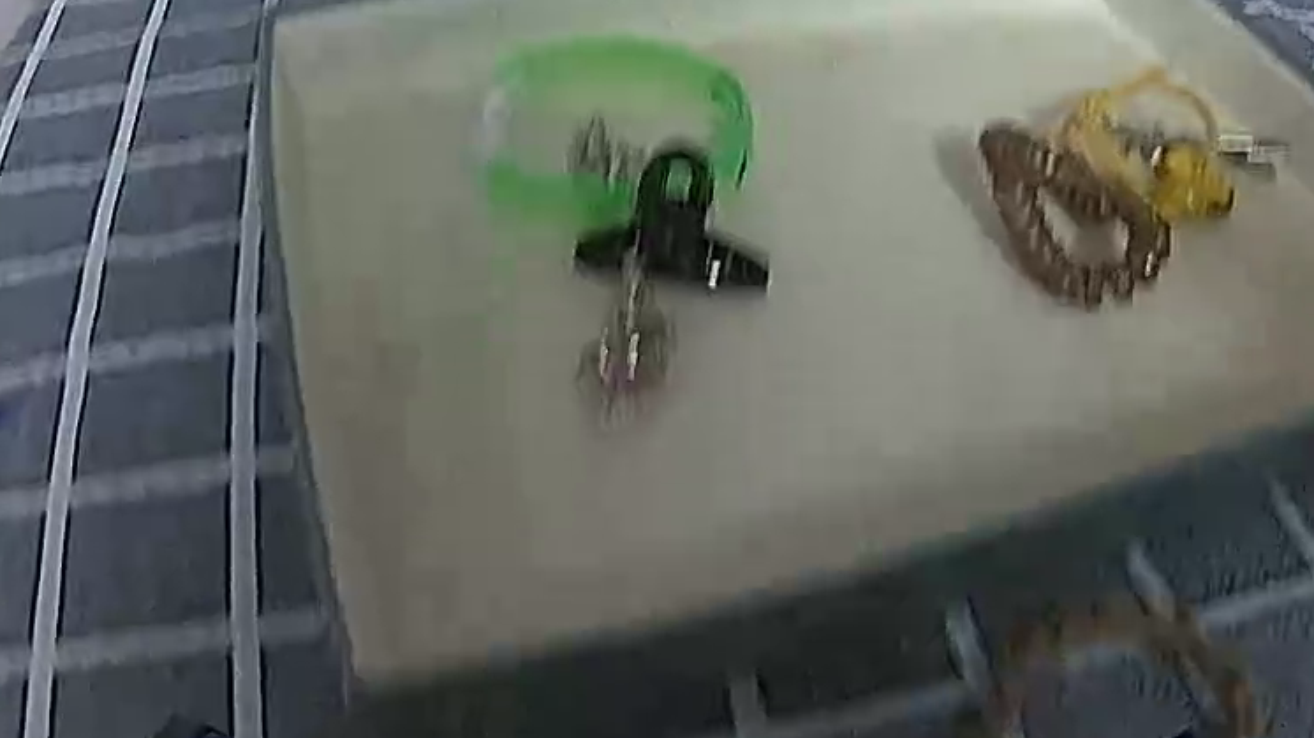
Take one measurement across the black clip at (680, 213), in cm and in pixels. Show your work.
True span ≈ 3.0 cm
Edge pixels: (669, 281), (691, 149)
Apparent span = sqrt((691 - 669)^2 + (281 - 149)^2) = 134 px
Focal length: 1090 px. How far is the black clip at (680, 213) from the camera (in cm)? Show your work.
Depth = focal length * true span / apparent span = 1090 * 3.0 / 134 = 24.4 cm
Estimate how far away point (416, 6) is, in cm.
28.1
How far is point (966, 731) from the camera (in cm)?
18.0
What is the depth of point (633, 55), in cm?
28.5
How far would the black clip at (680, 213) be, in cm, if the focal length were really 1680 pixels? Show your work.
Depth = focal length * true span / apparent span = 1680 * 3.0 / 134 = 37.6 cm
